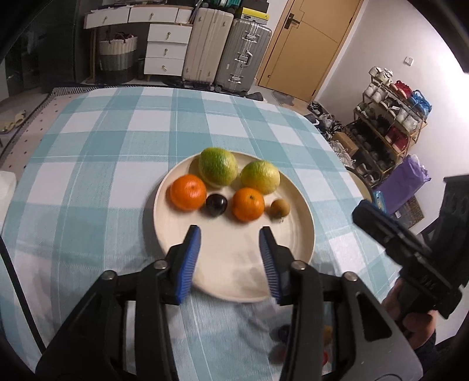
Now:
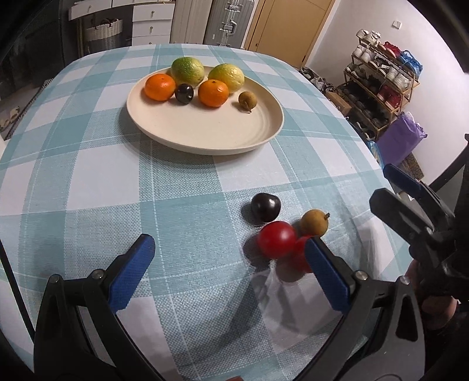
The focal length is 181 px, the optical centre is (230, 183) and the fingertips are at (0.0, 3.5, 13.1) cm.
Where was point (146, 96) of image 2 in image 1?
[173, 203]
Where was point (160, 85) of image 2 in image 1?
[190, 194]
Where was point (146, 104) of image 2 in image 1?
[173, 212]
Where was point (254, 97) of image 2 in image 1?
[288, 207]
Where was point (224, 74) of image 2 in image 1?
[261, 180]
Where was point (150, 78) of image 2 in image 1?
[177, 180]
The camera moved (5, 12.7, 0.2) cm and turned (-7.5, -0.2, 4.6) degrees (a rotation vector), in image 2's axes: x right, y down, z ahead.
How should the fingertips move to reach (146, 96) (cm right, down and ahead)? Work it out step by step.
Same point in image 1: (173, 203)
Lens distortion: too large to triangulate
Depth ≈ 22.5 cm
Right of the camera ≈ -12.5 cm
Down from the camera ≈ -13.0 cm
From the fingertips = (right, down, depth) - fingertips = (-12.5, -13.0, 22.5) - (0.0, 3.5, 13.1) = (-12.5, -16.5, 9.4) cm
Between the fingers? no
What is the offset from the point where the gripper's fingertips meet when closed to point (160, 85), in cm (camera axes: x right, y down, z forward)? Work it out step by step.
Same point in image 1: (190, 194)
Lens distortion: too large to triangulate
Depth ≈ 21.0 cm
Right of the camera ≈ -9.6 cm
Down from the camera ≈ -13.6 cm
From the fingertips = (right, down, depth) - fingertips = (-9.6, -13.6, 21.0) - (0.0, 3.5, 13.1) = (-9.6, -17.1, 7.9) cm
Between the fingers? no
